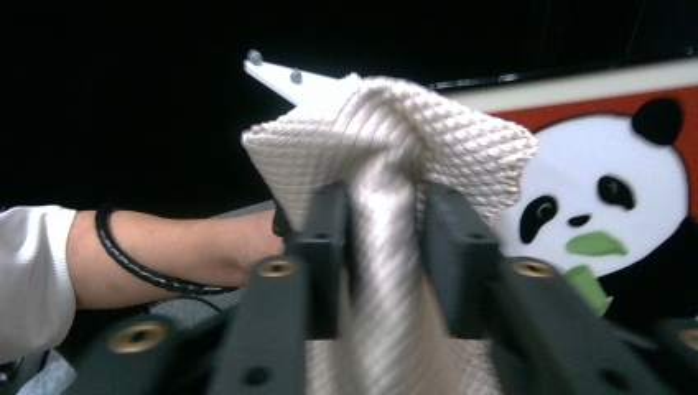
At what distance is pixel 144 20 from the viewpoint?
1083 mm

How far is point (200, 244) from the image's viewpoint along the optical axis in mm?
285

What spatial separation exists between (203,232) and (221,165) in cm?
117.3

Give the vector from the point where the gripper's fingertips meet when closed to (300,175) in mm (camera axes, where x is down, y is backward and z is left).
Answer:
(-14, -16, 26)

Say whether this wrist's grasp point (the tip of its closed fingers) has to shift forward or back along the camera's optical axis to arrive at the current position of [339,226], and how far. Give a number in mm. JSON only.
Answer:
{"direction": "back", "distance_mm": 25}

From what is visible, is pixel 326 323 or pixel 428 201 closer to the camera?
pixel 326 323

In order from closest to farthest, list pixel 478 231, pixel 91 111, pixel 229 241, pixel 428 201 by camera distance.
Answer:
pixel 478 231, pixel 428 201, pixel 229 241, pixel 91 111

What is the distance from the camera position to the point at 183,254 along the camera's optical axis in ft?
0.956

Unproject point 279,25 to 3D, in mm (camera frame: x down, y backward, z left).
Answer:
(-573, -1191, 231)

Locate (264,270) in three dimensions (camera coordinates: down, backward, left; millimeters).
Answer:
(16, -76, 18)

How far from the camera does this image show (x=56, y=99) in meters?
1.137

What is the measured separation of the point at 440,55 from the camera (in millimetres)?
1405

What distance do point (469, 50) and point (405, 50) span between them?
0.922 feet

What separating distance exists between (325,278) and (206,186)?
144.4cm

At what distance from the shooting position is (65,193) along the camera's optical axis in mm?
1284

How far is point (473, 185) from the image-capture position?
116 millimetres

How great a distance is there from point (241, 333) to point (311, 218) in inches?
1.48

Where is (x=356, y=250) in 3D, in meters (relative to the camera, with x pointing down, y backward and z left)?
(0.016, -0.108, -0.002)

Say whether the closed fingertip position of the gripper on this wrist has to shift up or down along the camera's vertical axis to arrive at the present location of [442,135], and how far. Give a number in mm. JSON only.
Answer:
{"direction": "up", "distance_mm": 26}

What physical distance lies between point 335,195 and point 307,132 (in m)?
0.023

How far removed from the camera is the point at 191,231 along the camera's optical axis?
0.293 meters

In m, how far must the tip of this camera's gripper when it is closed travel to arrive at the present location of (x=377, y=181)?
0.012

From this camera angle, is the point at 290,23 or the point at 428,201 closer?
the point at 428,201

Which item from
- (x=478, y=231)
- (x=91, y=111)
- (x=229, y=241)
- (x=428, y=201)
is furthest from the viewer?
(x=91, y=111)

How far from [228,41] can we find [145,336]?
1.287 metres

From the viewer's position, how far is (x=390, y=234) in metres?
0.105

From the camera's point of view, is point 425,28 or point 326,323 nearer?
point 326,323
